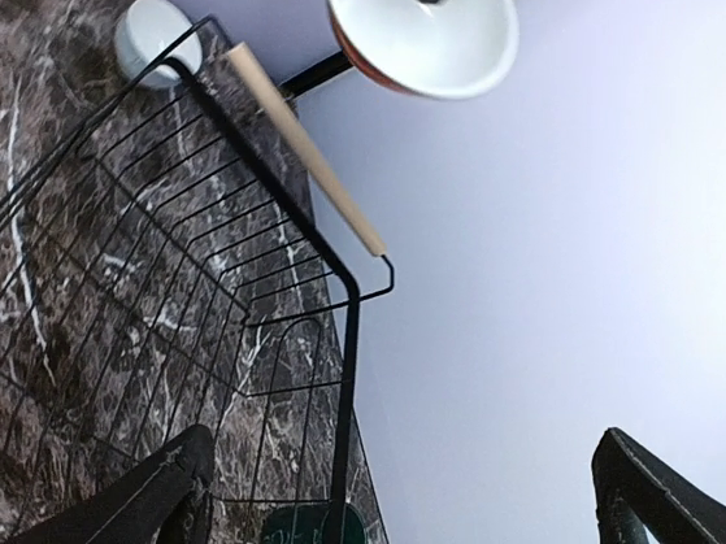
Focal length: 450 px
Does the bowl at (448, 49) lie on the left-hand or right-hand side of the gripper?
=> right
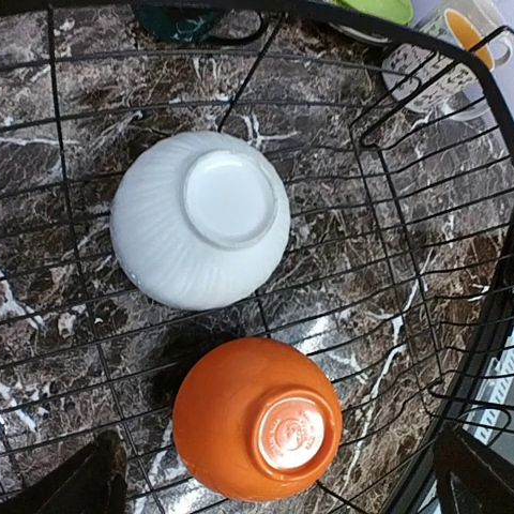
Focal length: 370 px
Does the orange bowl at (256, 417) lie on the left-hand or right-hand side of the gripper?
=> left
